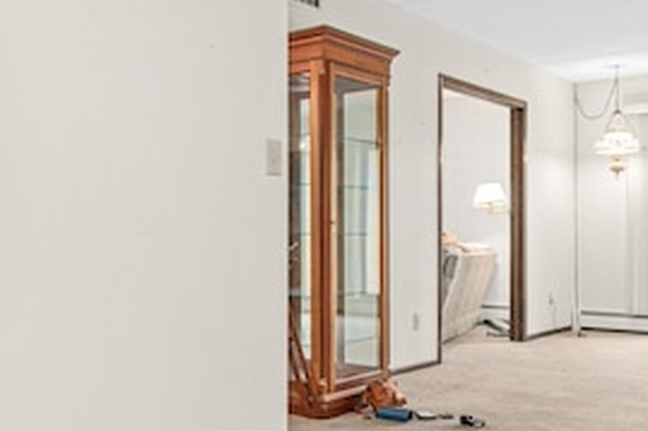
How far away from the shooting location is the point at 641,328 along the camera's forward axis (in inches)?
332

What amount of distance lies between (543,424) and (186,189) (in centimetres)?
245

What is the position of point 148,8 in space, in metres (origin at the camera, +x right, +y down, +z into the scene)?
(-0.52, -0.60, 2.54)

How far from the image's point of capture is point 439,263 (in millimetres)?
6285

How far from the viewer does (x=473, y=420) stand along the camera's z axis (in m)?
4.22

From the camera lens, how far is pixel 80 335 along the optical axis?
2.28 metres

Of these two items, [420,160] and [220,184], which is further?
[420,160]

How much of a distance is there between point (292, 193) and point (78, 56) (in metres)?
2.27

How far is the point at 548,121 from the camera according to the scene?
828cm

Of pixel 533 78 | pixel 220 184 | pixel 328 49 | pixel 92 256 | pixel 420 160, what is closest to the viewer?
pixel 92 256

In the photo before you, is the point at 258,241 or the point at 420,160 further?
the point at 420,160

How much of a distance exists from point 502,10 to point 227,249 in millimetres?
3948

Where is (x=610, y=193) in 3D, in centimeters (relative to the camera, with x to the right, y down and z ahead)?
(270, -19, 867)

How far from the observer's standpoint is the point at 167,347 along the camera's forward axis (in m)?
2.57

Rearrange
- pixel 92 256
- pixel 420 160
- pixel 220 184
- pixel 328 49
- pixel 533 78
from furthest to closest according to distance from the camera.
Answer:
pixel 533 78
pixel 420 160
pixel 328 49
pixel 220 184
pixel 92 256

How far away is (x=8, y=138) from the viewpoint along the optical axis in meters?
2.10

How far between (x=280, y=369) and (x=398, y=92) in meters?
3.22

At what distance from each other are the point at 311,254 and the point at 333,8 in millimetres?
1744

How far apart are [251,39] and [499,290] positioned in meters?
6.38

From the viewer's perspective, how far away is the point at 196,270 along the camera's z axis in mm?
2688

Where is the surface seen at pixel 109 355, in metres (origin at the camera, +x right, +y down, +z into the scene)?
(-0.60, 0.39, 2.36)

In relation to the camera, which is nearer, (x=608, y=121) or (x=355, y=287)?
(x=355, y=287)

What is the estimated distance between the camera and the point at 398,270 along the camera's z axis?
5.80m
